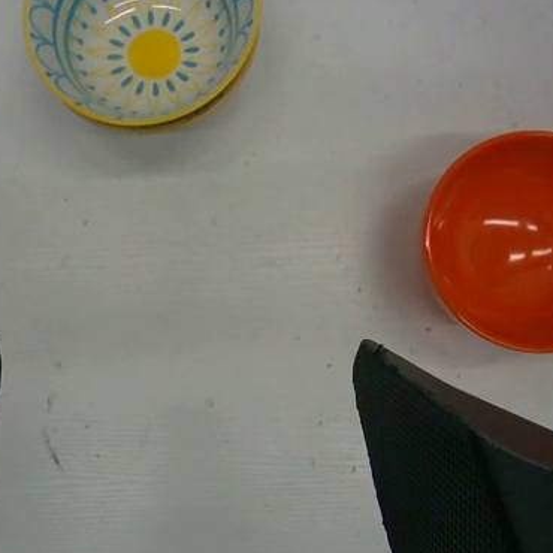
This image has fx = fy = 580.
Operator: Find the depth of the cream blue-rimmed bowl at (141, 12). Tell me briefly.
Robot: That's 340 mm.
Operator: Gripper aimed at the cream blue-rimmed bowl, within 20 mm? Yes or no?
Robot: no
